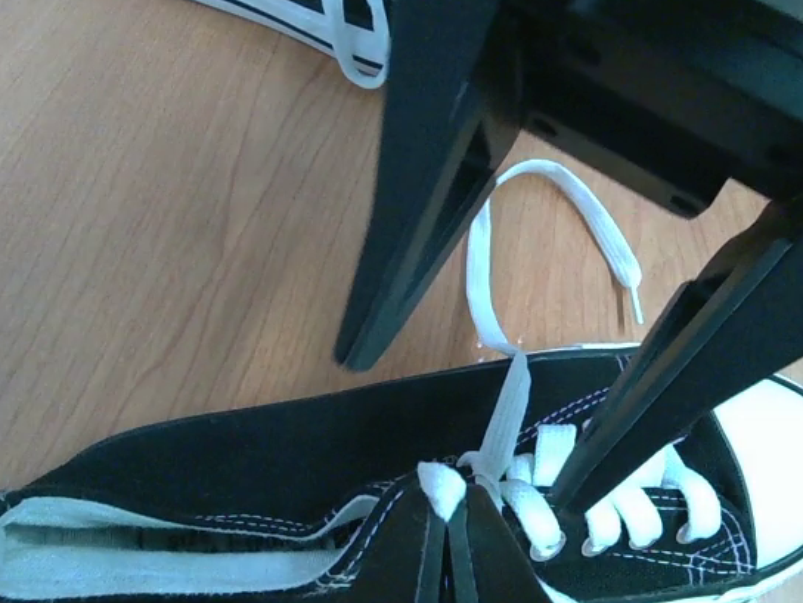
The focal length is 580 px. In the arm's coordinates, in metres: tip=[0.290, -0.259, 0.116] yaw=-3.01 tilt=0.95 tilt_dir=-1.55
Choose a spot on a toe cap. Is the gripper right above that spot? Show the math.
Toe cap: at (788, 445)
Spot straight below the gripper: (447, 520)
Gap right in the image ≈ 0.120 m
Gap up in the image ≈ 0.036 m
Image right, in the arm's axes = (cos(yaw), sin(yaw)) = (cos(-3.01), sin(-3.01)) = (-0.991, -0.131)
Image up, in the arm's axes = (-sin(yaw), cos(yaw)) = (0.131, -0.991)
Move = gap right × image right + gap up × image up = 0.120 × (-0.991, -0.131) + 0.036 × (0.131, -0.991) = (-0.114, -0.051) m
Target = tip + move = (0.290, -0.259) + (-0.114, -0.051) = (0.176, -0.310) m
Length of the move = √((-0.114)² + (-0.051)²) = 0.125 m
Lined up (within 0.02 m)? 0.125 ≥ 0.02, so no
